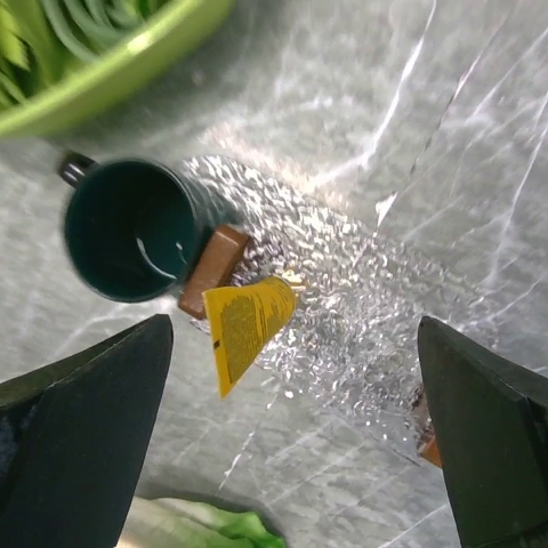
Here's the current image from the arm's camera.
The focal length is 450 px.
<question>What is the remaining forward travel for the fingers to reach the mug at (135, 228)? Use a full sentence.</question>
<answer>In the gripper's forward direction, the gap from the tips to the mug at (135, 228) measures 163 millimeters.</answer>
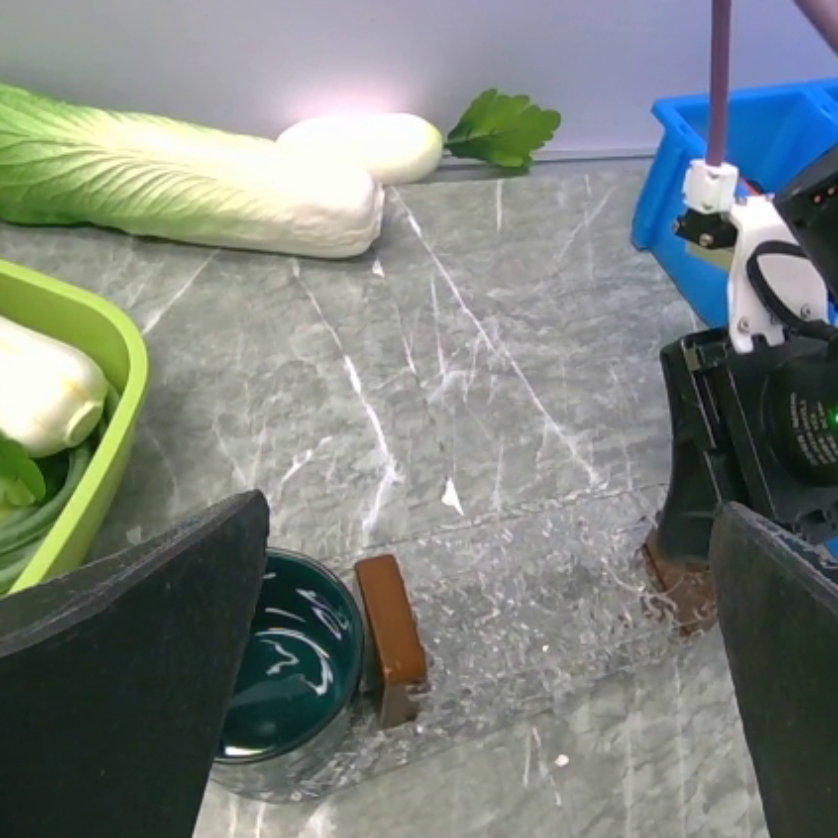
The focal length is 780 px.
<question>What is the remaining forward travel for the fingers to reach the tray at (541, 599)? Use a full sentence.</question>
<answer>In the gripper's forward direction, the gap from the tips to the tray at (541, 599) measures 125 millimeters.</answer>
